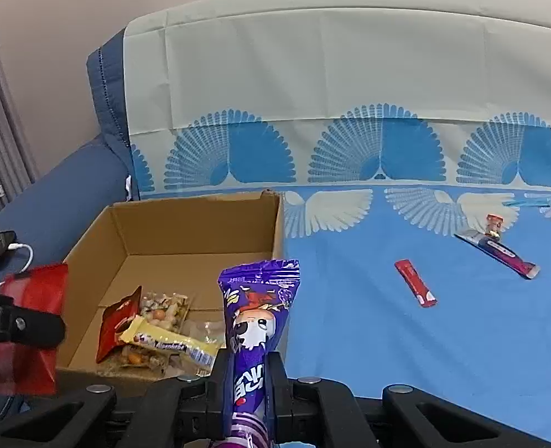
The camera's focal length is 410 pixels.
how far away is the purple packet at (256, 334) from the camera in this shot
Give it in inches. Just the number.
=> 5.4
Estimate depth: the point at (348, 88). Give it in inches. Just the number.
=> 29.7
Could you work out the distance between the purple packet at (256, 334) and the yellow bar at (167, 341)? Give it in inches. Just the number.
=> 12.8
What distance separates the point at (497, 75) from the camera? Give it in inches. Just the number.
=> 27.4
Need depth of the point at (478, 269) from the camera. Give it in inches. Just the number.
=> 23.0
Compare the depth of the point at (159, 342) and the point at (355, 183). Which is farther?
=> point at (355, 183)
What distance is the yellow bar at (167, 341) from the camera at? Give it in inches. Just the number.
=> 16.8
